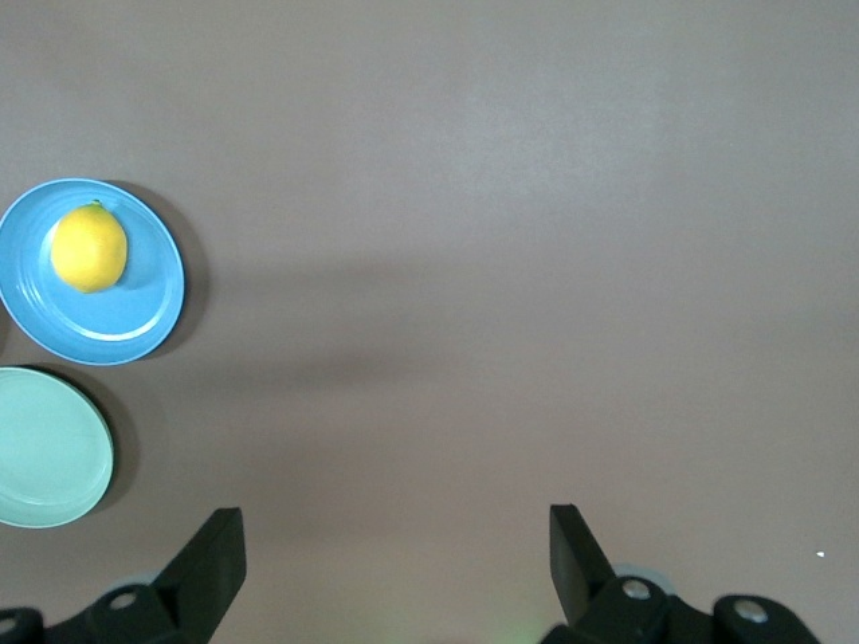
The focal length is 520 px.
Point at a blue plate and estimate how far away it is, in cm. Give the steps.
Location: (114, 325)
Edge pixels: (91, 180), (91, 364)
Span in pixels = 364 - 180 = 184 px
True span: about 19.7 cm
Depth = focal length * true span / span in pixels = 520 * 19.7 / 184 = 55.7 cm
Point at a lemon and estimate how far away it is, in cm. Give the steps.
Location: (90, 244)
Edge pixels: (70, 212), (107, 286)
Span in pixels = sqrt((107 - 70)^2 + (286 - 212)^2) = 83 px
True span: about 7.7 cm
Depth = focal length * true span / span in pixels = 520 * 7.7 / 83 = 48.2 cm
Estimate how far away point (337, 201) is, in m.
0.55
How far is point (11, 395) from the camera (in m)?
0.58
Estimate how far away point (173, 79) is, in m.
0.52
